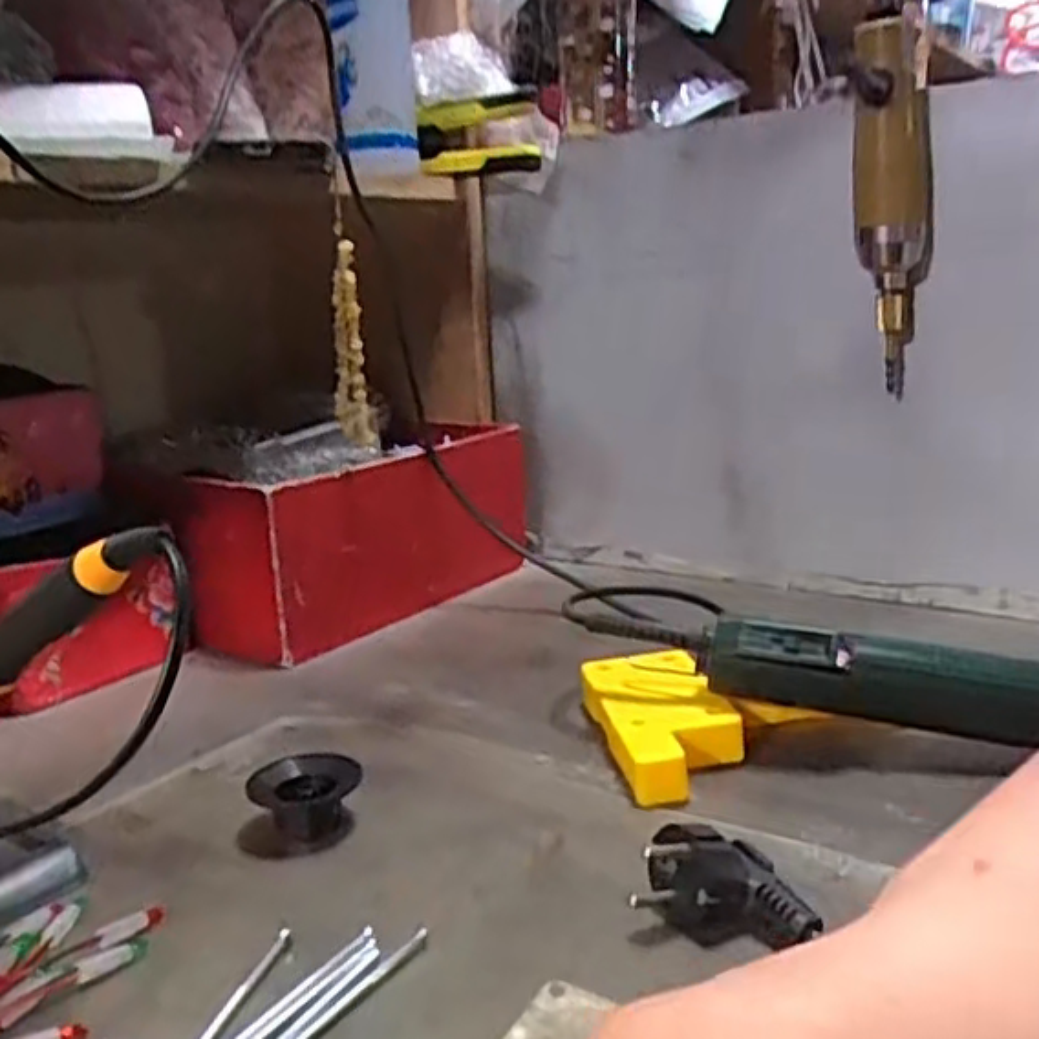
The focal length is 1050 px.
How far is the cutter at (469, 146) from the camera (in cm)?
78.5
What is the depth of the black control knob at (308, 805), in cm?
45.5
